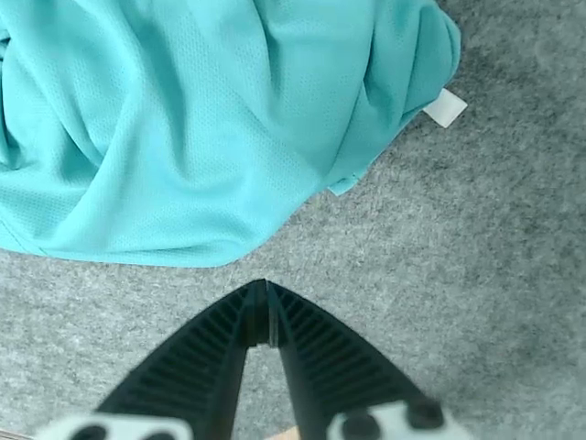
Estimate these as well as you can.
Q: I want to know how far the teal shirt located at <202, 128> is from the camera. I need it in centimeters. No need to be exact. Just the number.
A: 16
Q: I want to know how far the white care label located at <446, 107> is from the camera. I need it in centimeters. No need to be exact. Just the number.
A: 17
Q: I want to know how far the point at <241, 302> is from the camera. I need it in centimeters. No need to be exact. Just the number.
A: 12
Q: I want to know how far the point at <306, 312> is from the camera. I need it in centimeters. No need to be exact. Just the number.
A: 12
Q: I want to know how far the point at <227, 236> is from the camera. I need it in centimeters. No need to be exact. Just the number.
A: 19
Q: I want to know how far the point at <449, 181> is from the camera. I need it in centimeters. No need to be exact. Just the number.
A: 19
